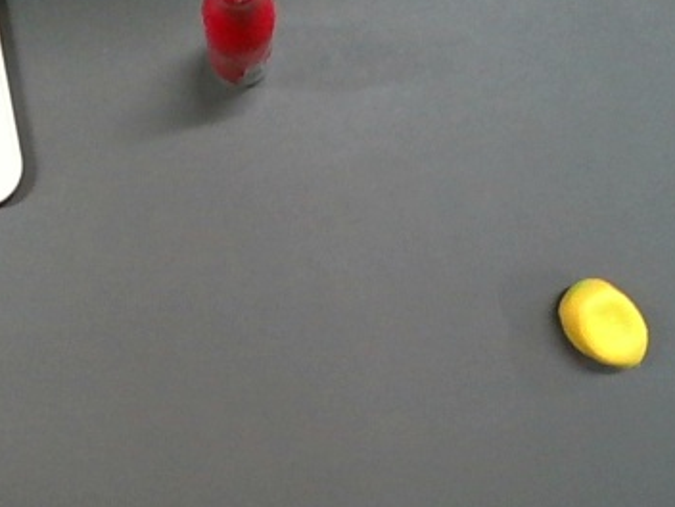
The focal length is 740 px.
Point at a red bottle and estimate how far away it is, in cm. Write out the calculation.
Location: (238, 6)
Endpoints: (204, 18), (275, 18)
Size in the image = 275 - 204 = 71 px
True size: about 4.8 cm
Distance = focal length * true size / size in the image = 740 * 4.8 / 71 = 50.0 cm
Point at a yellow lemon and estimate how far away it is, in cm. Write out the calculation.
Location: (601, 319)
Endpoints: (570, 289), (642, 361)
Size in the image = sqrt((642 - 570)^2 + (361 - 289)^2) = 102 px
True size: about 8.3 cm
Distance = focal length * true size / size in the image = 740 * 8.3 / 102 = 60.2 cm
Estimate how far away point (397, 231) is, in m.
0.643
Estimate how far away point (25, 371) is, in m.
0.648
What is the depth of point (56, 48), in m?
0.626
